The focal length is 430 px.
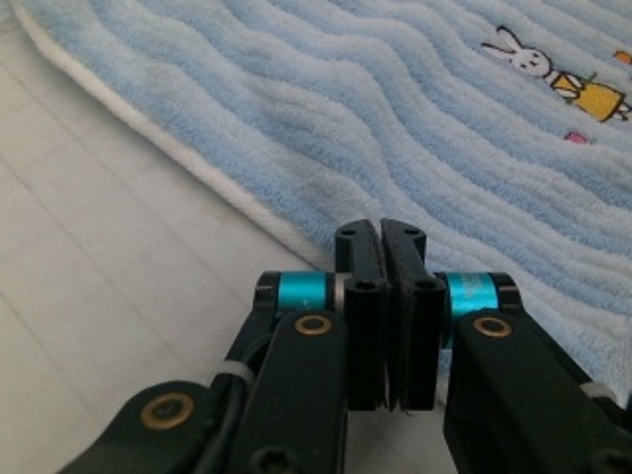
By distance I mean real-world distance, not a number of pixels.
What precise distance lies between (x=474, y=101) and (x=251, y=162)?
0.085 m

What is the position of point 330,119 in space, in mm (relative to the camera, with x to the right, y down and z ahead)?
(5, -40, 146)

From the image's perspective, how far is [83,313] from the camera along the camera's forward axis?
0.107 m

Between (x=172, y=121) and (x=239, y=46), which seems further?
(x=239, y=46)

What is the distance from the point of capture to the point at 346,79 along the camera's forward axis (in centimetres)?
15.6

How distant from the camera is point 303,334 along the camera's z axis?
0.066 m

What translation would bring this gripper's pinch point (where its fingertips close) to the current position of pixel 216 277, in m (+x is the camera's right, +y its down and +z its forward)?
(-0.041, 0.003, 0.001)

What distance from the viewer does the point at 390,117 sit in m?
0.148

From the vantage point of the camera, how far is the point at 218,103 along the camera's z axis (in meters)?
0.146

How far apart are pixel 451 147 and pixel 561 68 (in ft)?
0.229

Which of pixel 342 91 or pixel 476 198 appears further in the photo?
pixel 342 91

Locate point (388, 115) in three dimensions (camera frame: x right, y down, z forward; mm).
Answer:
(25, -42, 148)

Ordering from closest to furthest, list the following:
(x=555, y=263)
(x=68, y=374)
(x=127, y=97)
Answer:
(x=68, y=374), (x=555, y=263), (x=127, y=97)

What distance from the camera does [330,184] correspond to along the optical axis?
0.432 ft

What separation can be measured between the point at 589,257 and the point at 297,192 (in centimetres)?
8.9

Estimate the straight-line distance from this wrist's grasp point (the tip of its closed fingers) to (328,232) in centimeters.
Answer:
1.7

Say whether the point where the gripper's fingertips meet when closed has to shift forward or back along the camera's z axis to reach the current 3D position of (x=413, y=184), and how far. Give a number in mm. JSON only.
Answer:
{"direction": "forward", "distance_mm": 20}

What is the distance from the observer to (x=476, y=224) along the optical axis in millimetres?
127

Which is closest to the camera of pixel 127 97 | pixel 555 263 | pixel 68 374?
pixel 68 374

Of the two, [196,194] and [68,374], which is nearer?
[68,374]

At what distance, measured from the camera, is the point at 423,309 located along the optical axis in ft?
0.238

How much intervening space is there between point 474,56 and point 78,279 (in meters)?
0.158

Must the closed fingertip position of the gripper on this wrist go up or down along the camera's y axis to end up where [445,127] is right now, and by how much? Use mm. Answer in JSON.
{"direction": "up", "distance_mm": 45}

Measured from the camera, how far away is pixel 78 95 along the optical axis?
0.145 meters

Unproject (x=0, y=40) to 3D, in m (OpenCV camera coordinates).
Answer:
(-0.112, -0.070, 0.156)

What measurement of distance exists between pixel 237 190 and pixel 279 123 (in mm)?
30

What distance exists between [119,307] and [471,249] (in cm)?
9.6
